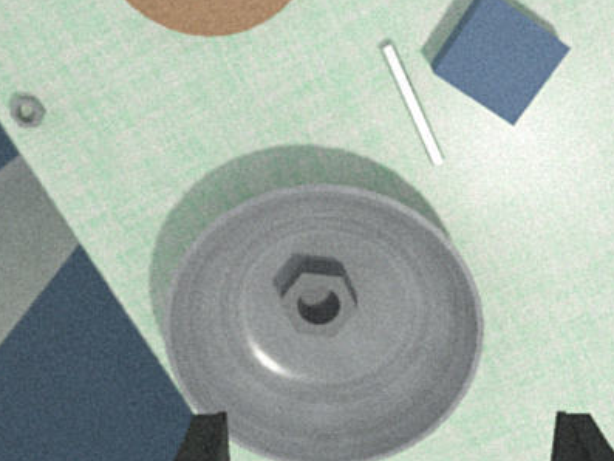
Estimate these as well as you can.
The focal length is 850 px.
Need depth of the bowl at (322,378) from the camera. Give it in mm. about 437 mm
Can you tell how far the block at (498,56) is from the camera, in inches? about 14.1 in
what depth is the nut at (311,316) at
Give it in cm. about 41.3 cm
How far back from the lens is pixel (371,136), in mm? about 394 mm
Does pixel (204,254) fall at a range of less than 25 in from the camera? yes
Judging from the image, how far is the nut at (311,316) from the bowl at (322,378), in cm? about 4.2 cm
